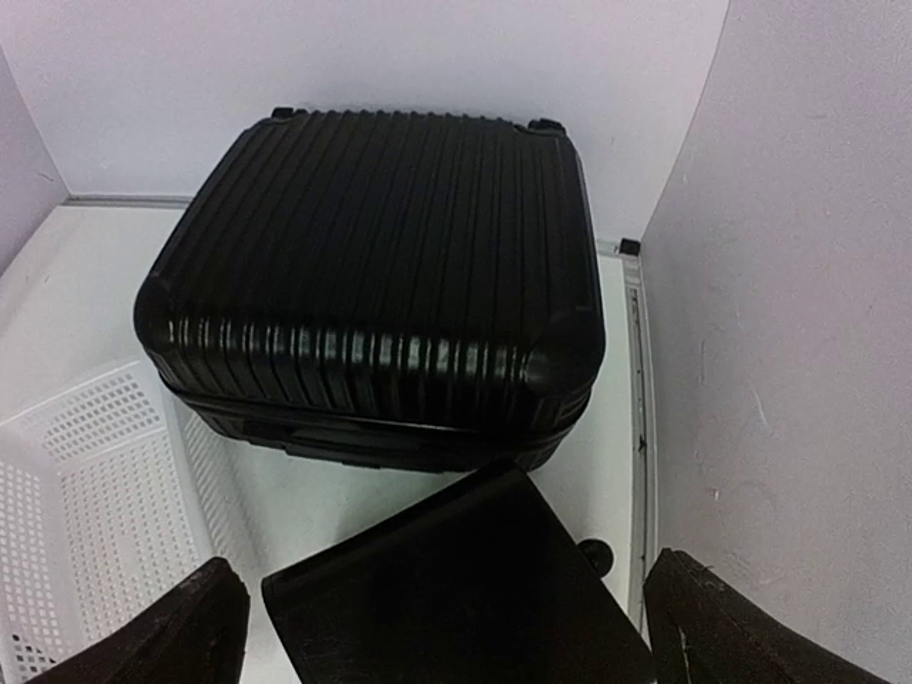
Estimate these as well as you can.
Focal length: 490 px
Moving straight along its axis, the tool tip reaches the level of the large ribbed black hard-shell suitcase located at (372, 291) after 27 cm.
To line the gripper up with the large ribbed black hard-shell suitcase located at (372, 291), it needs to move 5 cm left.
